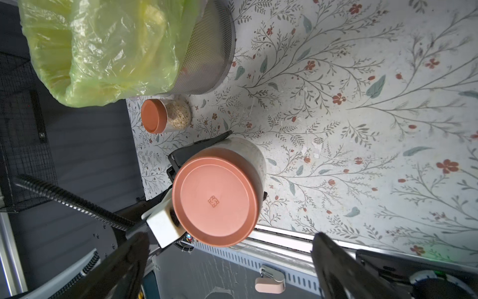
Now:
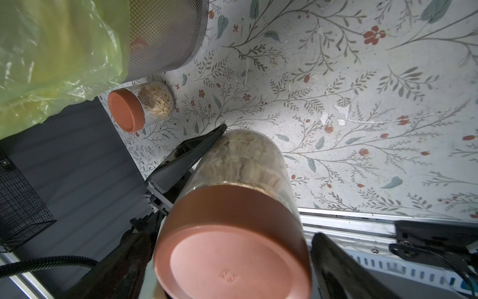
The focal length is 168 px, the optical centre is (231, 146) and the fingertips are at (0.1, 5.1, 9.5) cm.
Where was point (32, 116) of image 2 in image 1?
[109, 97]
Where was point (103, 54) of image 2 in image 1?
[167, 71]
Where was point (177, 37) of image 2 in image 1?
[207, 73]
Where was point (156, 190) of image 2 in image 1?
[175, 163]
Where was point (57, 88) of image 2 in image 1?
[131, 84]
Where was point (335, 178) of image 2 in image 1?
[310, 203]
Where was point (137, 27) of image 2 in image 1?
[186, 61]
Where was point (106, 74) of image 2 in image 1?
[162, 83]
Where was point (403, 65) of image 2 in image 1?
[357, 121]
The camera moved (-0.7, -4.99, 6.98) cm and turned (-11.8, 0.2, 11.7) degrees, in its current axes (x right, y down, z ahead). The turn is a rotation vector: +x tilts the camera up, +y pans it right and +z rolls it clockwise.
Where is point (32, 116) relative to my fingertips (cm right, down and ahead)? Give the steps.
In image 1: (109, 97)
Lens distortion: small
Corrected for the turn = (109, 97) rotated by (11.8, -0.2, -11.7) degrees = (88, 86)
Parallax in x = 88 - 32 = 56 px
Pixels from centre = 88 - 231 = -143 px
Depth = (focal length · move right - pixels from centre · move ahead) / parallax = (168 · (-0.7) - (-143) · 6.98) / 56 = (-117.6 - (-998.14)) / 56 = 880.54 / 56 = 15.7 cm
Right of the camera = (x - centre x) · depth / focal length = (32 - 231) · 15.7 / 168 = -18.6 cm
Down from the camera = (y - centre y) · depth / focal length = (116 - 146) · 15.7 / 168 = -2.8 cm
Offset = (right, down, depth) - fingertips = (-18.6, -2.8, 15.7) - (0.1, 5.1, 9.5) = (-18.7, -7.9, 6.2) cm
Would the fingertips close on that exact spot? no
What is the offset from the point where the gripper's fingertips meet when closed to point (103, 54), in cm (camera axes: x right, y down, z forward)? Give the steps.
In image 1: (167, 71)
Lens distortion: small, but non-square pixels can throw off triangulation
Estimated depth ≈ 13.9 cm
Right of the camera ≈ -10.7 cm
Down from the camera ≈ -7.1 cm
Offset = (right, down, depth) - fingertips = (-10.7, -7.1, 13.9) - (0.1, 5.1, 9.5) = (-10.8, -12.2, 4.4) cm
Would the fingertips close on that exact spot? no
